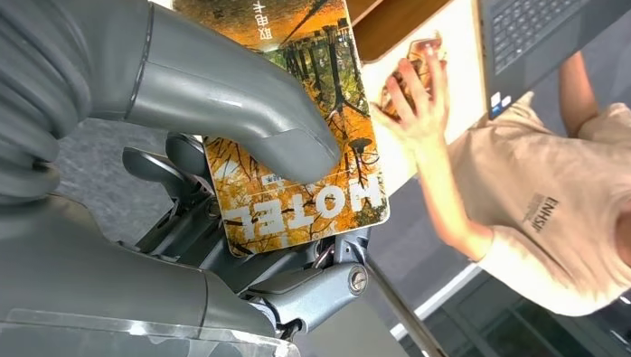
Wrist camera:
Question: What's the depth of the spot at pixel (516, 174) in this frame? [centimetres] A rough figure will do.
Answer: 81

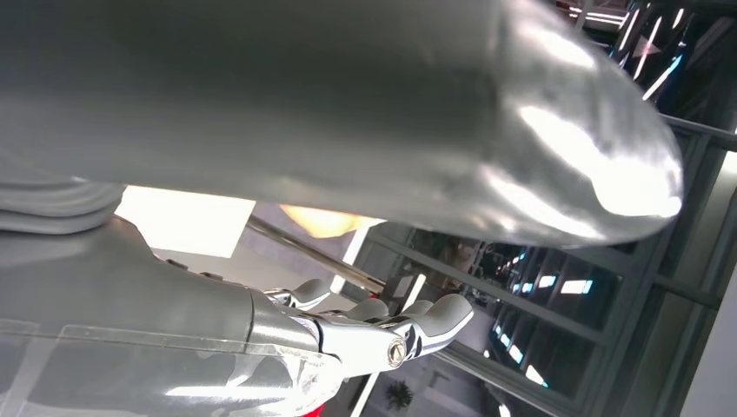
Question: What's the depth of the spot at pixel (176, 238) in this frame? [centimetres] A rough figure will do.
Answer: 56

